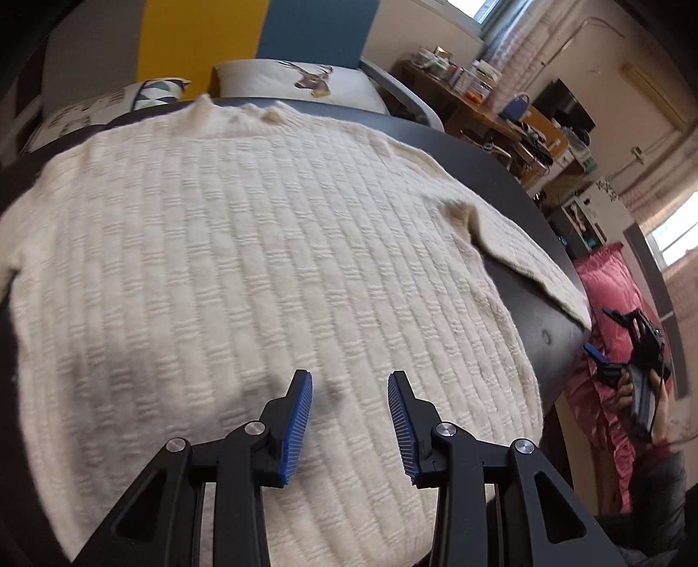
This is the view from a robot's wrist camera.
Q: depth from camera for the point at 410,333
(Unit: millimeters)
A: I'd say 187 millimeters.
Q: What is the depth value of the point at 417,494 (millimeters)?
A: Looks like 136 millimeters.
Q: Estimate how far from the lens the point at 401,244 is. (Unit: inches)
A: Roughly 9 inches from the viewpoint.
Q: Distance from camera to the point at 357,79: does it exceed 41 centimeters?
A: Yes
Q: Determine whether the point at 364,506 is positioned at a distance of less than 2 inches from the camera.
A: No
